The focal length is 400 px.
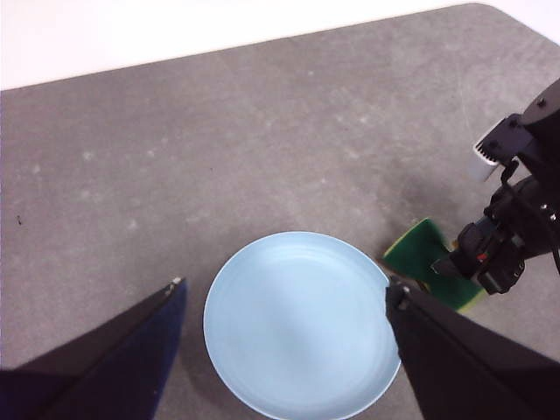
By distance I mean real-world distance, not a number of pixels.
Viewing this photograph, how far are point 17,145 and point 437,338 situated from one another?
62.7 centimetres

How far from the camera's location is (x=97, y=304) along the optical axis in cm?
41.7

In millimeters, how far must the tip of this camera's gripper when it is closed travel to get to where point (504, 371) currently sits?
71

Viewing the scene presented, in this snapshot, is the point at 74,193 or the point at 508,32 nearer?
the point at 74,193

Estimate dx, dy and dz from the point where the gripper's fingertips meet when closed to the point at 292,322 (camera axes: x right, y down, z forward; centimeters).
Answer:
(0.6, 9.0, 28.4)

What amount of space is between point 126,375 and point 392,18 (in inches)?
38.38

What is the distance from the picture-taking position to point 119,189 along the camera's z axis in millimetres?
519

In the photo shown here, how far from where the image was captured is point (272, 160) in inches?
22.75

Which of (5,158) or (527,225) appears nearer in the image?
(527,225)

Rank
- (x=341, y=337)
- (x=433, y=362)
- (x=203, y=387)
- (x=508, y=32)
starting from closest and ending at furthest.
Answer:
(x=433, y=362)
(x=203, y=387)
(x=341, y=337)
(x=508, y=32)

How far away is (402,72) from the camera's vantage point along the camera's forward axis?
29.91 inches

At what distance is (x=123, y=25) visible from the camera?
63.6 centimetres

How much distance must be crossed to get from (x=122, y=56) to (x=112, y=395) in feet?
2.298

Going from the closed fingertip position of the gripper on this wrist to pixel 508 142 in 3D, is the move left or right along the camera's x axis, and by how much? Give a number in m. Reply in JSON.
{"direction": "right", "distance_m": 0.180}

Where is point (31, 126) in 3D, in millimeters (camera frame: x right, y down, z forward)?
(-371, -123, 581)

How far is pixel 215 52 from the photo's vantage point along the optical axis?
2.463 ft

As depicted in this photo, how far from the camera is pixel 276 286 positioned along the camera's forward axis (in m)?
0.441

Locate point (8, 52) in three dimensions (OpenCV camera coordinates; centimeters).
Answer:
(-41.1, -23.5, 58.5)

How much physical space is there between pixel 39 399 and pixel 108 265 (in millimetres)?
416

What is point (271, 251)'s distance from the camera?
46.0 centimetres

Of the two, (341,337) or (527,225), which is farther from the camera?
(341,337)

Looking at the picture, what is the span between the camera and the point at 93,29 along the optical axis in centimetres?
61.9

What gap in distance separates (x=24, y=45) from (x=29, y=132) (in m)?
0.135

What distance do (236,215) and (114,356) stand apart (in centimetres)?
42.4

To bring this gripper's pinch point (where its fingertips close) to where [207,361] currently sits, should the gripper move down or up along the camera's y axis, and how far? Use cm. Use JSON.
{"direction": "down", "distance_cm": 12.1}

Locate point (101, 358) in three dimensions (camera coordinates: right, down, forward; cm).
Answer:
(-3.8, 3.0, 8.2)

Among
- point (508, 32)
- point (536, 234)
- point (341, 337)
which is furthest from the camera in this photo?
point (508, 32)
